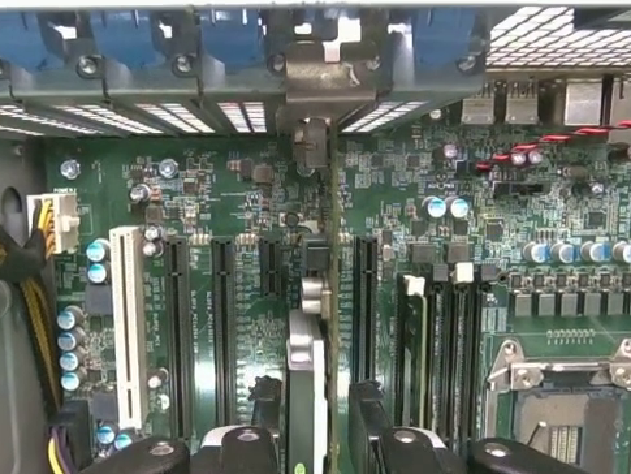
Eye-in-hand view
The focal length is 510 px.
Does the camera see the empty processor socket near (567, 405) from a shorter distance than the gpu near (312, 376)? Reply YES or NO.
NO
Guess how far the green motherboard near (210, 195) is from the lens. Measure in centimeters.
22.1 centimetres
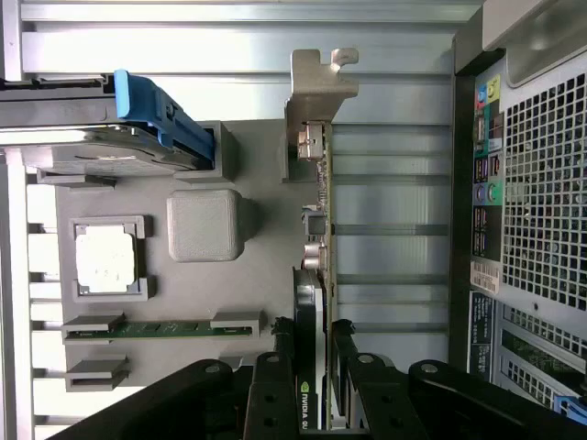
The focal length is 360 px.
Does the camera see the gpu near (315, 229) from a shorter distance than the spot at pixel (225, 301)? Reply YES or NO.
YES
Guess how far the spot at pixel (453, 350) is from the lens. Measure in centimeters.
27.6 centimetres
